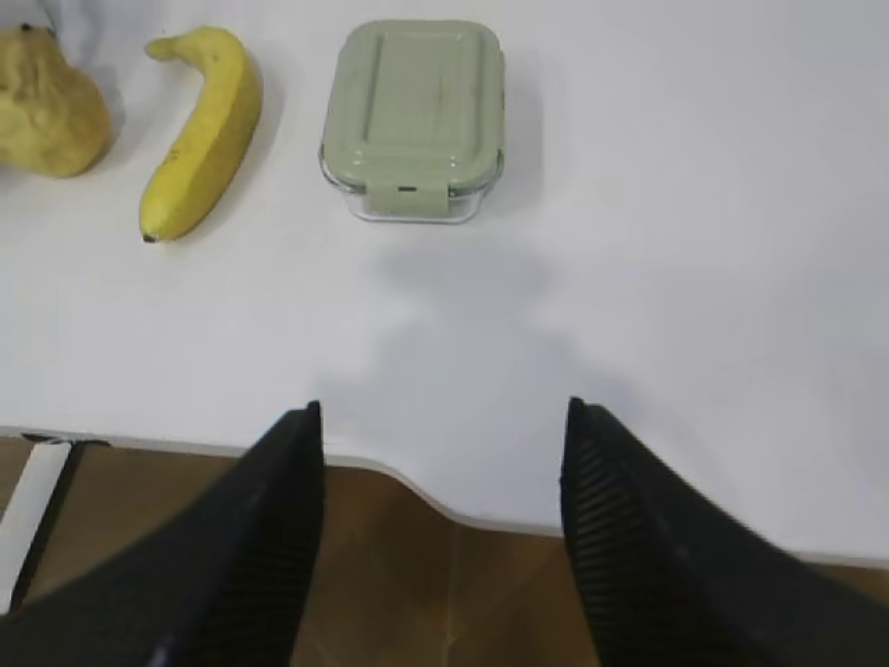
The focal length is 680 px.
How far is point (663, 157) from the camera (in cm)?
45.2
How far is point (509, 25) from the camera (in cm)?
53.3
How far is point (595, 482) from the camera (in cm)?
10.1
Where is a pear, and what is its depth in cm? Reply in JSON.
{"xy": [47, 113], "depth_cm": 41.5}
